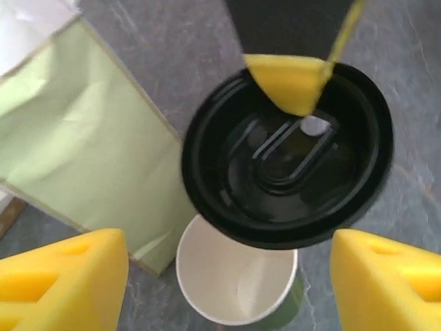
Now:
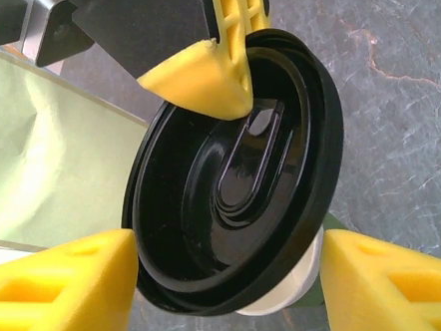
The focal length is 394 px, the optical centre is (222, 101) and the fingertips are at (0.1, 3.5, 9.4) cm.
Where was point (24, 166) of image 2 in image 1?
[59, 127]
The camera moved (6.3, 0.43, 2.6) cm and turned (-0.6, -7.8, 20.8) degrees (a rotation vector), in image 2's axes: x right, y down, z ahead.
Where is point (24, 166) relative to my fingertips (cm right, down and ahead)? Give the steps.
In image 1: (59, 127)
Lens distortion: small
With the camera's turn undone = (59, 127) rotated by (0.6, 7.8, -20.8) degrees = (136, 166)
Disparity in x = 136 - 24 = 112 px
Pixels from centre = 136 - 222 = -86 px
Depth = (focal length * move right - pixels from centre * move ahead) / disparity = (394 * 6.3 - (-86) * 2.6) / 112 = (2482.2 - (-223.6)) / 112 = 2705.8 / 112 = 24.2 cm
Right of the camera = (x - centre x) * depth / focal length = (24 - 222) * 24.2 / 394 = -12.2 cm
Down from the camera = (y - centre y) * depth / focal length = (166 - 101) * 24.2 / 394 = 4.0 cm
Offset = (right, down, depth) - fingertips = (-12.2, 4.0, 24.2) - (0.1, 3.5, 9.4) = (-12.3, 0.5, 14.8) cm
Between the fingers? no
